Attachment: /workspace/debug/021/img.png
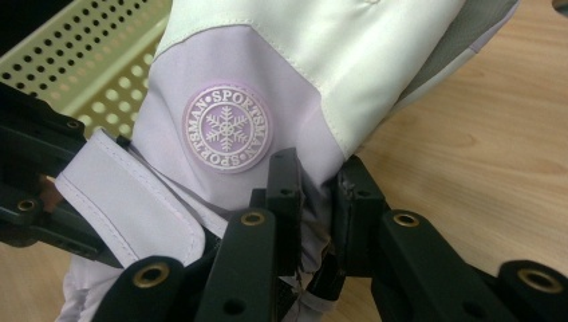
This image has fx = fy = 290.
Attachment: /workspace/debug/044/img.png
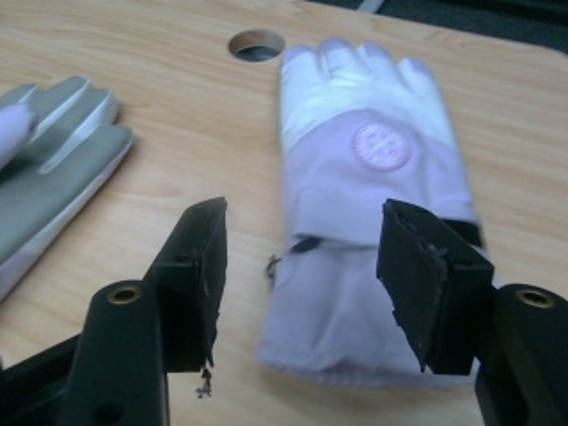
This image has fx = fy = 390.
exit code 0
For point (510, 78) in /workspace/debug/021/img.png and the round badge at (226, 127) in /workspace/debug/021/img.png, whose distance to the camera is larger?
Point (510, 78) in /workspace/debug/021/img.png
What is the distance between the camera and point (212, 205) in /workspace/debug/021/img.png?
3.8 inches
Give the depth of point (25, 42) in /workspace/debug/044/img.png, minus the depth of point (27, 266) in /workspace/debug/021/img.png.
3.3 inches
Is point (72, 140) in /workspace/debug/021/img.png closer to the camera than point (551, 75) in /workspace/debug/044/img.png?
Yep
